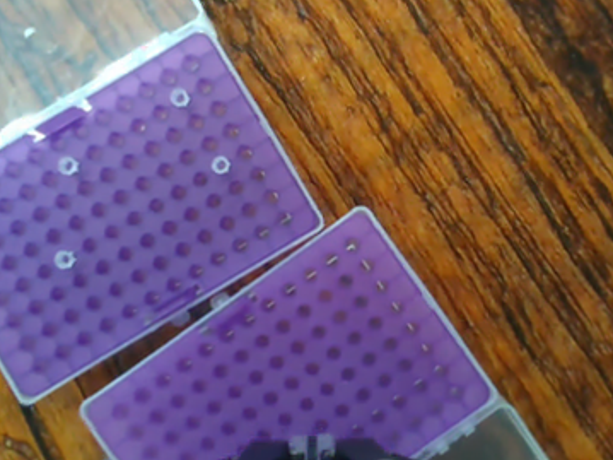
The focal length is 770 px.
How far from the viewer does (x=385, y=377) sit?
26.4 centimetres

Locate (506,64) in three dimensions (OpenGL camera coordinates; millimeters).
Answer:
(80, 66, -308)

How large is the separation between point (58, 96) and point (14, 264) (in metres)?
0.079

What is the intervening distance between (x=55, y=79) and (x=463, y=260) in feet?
0.588

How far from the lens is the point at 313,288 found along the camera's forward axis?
26.5 cm

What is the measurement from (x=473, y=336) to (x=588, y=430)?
0.059 m

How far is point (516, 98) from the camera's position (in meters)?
0.308

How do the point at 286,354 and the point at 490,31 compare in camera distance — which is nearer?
the point at 286,354

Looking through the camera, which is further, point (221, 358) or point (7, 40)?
point (7, 40)

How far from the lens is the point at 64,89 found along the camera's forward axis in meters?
0.314

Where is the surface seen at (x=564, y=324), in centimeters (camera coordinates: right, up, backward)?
(10.4, -3.8, -30.7)

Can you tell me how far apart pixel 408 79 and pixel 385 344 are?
0.111m

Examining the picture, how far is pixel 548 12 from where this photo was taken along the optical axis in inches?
12.11

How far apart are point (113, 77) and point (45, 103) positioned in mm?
59

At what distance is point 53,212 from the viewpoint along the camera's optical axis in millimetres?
268

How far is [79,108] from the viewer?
0.269 meters

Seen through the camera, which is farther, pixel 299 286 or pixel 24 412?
pixel 24 412

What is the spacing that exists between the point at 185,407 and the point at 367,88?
0.469 ft

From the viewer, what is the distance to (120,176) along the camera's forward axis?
26.8 cm

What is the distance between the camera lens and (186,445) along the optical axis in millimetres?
266

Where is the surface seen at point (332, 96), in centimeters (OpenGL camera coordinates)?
(1.0, 5.4, -31.1)
